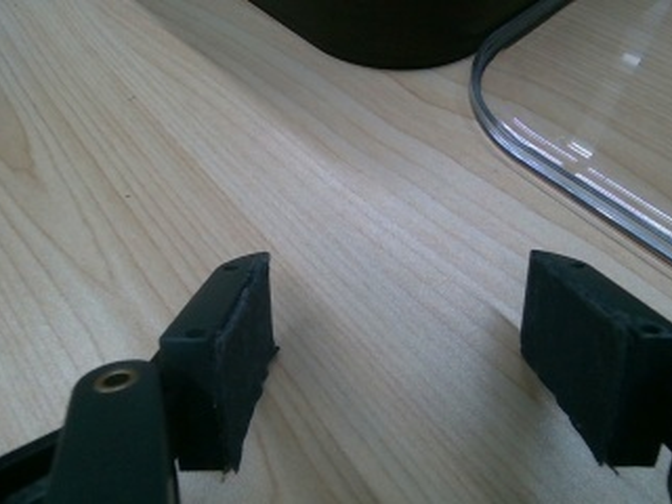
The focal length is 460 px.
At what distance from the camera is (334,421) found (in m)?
0.099

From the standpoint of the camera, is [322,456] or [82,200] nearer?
[322,456]

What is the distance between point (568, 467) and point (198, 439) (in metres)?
0.074

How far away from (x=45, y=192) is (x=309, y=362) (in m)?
0.093

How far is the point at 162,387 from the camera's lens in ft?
0.203

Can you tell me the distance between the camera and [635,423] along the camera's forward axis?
61 millimetres

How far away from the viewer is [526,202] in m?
0.125

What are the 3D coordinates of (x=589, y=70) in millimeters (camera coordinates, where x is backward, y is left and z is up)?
(-152, -87, 62)

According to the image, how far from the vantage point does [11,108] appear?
0.505 feet

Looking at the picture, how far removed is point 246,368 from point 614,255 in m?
0.098

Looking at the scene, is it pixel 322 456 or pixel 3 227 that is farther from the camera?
pixel 3 227

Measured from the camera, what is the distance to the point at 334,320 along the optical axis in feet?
0.363

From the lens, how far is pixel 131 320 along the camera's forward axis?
0.113 m

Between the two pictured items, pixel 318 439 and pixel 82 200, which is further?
pixel 82 200

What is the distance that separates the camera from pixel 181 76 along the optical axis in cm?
15.9

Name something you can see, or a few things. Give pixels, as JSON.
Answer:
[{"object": "clear flat lid", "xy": [649, 127]}]

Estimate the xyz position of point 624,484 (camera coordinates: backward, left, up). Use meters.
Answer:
(-0.089, -0.058, -0.047)

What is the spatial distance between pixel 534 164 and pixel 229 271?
0.096 meters
